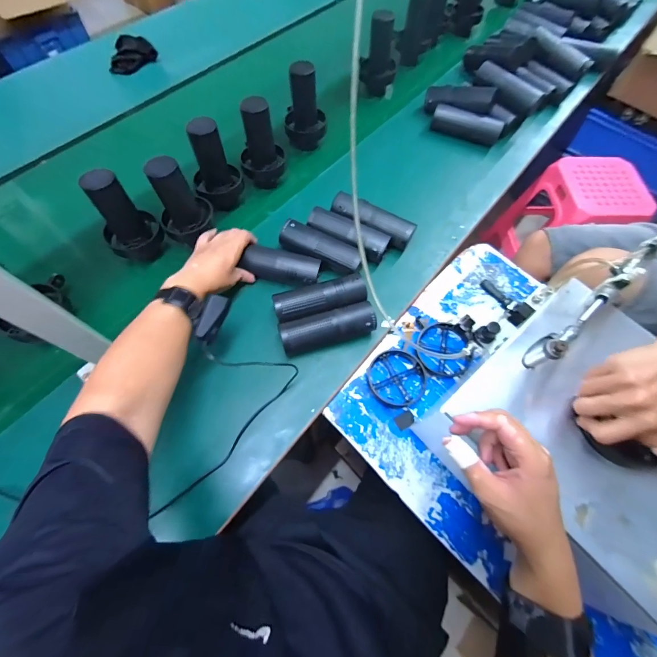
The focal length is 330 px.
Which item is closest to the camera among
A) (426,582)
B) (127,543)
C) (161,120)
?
(127,543)

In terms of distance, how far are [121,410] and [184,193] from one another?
16.26 inches

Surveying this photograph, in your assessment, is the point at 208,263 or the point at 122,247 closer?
the point at 208,263

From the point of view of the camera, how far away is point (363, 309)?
55.7 cm

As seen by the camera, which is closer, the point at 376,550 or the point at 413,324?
the point at 376,550

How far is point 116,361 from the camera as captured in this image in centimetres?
37.5

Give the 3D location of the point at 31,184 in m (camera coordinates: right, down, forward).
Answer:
(-1.149, -0.558, 1.264)

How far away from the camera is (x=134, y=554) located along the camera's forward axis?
0.268m

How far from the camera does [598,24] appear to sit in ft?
3.421

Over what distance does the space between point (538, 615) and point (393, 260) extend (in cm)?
55.0

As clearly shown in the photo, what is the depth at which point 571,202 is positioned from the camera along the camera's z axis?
116.3 cm

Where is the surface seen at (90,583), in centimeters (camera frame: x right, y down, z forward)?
(-15.9, 17.0, 21.8)

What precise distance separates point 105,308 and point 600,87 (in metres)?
1.917

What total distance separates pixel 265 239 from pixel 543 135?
0.791 m

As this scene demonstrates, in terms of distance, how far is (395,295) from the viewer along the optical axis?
24.83 inches

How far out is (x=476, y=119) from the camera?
0.796 m

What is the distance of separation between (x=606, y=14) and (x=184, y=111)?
1.339 metres

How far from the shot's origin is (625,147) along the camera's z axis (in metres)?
1.419

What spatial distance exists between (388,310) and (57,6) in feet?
8.373

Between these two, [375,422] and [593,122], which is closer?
[375,422]

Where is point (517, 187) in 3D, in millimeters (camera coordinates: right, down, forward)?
(961, -715, 1657)

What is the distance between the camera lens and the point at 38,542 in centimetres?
22.6

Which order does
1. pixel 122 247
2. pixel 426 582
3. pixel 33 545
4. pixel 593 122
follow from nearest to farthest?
1. pixel 33 545
2. pixel 426 582
3. pixel 122 247
4. pixel 593 122
